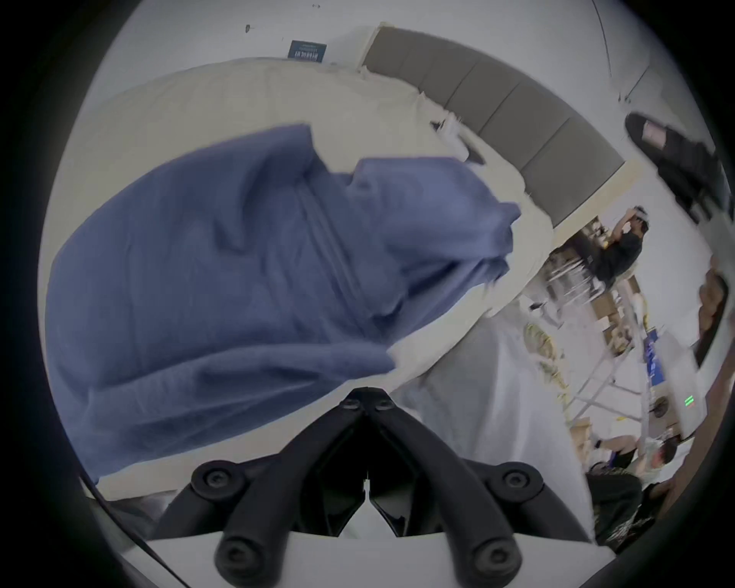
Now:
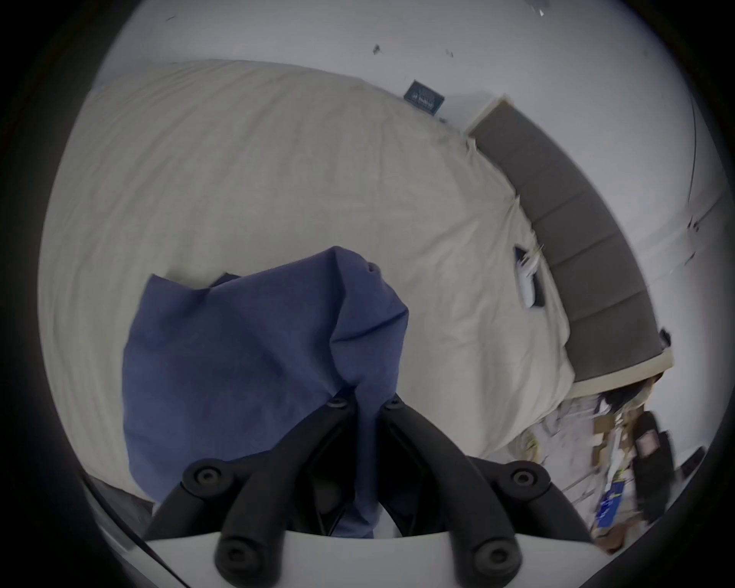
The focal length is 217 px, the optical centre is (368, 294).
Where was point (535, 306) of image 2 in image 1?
[474, 162]
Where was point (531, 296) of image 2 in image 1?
[463, 151]
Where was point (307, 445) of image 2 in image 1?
on the gripper
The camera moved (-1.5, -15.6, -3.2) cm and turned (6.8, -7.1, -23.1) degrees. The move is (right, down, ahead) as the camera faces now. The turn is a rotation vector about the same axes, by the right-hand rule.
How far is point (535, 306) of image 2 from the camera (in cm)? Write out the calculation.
Match in image 1: (474, 162)
Lens distortion: too large to triangulate
Depth by eye ≈ 40.4 cm
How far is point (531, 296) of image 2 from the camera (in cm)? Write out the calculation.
Match in image 1: (463, 151)
Lens distortion: too large to triangulate
Depth by eye ≈ 38.4 cm
